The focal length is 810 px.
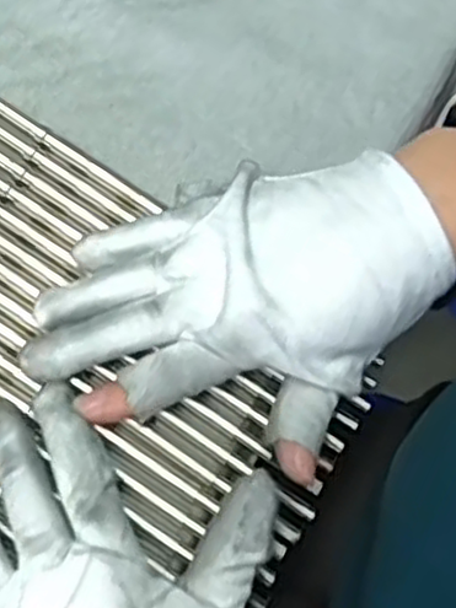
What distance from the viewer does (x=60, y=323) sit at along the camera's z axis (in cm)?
32.8

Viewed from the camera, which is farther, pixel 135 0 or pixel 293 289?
pixel 135 0

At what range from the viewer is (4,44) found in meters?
0.376

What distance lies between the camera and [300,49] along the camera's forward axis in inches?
15.20

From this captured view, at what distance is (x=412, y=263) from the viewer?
0.998 feet

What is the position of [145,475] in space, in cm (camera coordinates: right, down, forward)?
(-3.3, 6.5, 33.2)

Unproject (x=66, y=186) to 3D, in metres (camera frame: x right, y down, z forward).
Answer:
(-0.072, -0.053, 0.356)

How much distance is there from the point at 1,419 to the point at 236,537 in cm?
9.8

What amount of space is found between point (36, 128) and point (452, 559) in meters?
0.240

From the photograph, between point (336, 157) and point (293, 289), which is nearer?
point (293, 289)

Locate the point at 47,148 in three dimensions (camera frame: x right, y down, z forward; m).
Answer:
(-0.083, -0.071, 0.360)

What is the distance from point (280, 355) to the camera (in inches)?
12.17

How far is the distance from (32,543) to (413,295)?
0.164m

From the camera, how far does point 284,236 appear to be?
0.319 metres

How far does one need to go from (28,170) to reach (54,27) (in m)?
0.079

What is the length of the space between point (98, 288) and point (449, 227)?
0.137 meters

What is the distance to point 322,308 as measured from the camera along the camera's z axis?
0.999ft

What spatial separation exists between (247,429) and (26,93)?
0.184m

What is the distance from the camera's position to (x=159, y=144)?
14.68 inches

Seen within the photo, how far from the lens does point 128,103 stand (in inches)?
14.75
